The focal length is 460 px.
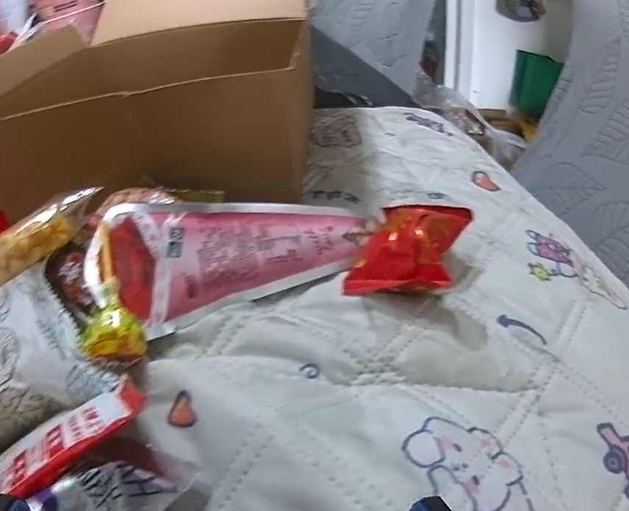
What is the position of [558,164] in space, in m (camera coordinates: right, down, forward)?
(0.352, -0.147, 0.580)

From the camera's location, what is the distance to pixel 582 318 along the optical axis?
21.3cm

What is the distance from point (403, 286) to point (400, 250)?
1.7 cm

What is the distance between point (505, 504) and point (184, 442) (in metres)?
0.120

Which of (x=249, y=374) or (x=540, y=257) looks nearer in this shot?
(x=249, y=374)

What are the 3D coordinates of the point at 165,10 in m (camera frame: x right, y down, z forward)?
(-0.140, -0.275, 0.426)

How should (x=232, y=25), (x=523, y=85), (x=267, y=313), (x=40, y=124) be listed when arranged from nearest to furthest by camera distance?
1. (x=267, y=313)
2. (x=40, y=124)
3. (x=232, y=25)
4. (x=523, y=85)

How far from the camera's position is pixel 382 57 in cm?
65.9

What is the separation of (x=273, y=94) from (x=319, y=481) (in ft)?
0.626

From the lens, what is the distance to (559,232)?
11.20 inches

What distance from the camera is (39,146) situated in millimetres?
246

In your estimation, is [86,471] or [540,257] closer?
[86,471]

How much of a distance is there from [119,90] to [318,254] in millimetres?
355

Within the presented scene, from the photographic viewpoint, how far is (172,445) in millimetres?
154

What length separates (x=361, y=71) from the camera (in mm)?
555

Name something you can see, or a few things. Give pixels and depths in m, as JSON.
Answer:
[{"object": "quilt", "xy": [341, 421], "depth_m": 0.159}]

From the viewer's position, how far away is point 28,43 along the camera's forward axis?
327 millimetres

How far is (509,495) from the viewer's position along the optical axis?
0.433ft
